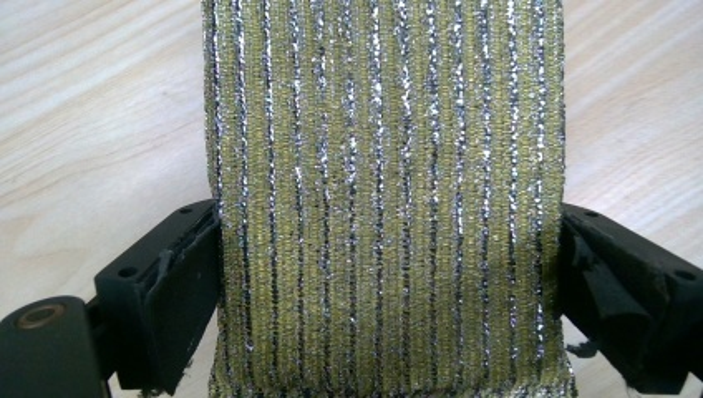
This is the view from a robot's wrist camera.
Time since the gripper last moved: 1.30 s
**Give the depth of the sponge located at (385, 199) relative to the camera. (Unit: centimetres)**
Roughly 7.9 centimetres.

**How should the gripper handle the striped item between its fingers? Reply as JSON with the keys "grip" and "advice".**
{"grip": "gentle but secure", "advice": "Hold it by its two opposite sides and avoid squeezing hard, since it looks soft and could deform."}

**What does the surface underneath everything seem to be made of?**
Light wood or wood-look laminate

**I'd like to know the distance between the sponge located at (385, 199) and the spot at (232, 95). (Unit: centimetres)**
Roughly 4.0 centimetres.

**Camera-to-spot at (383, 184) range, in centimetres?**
Roughly 7.9 centimetres.

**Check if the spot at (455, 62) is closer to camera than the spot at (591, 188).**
Yes.

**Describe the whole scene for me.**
A striped scouring pad or sponge with glittery silver lines sits between two black gripper fingers, seen from close up. Beneath it is a pale surface with a wood grain pattern.

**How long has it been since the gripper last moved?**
It has been 1.30 s since the gripper last moved.

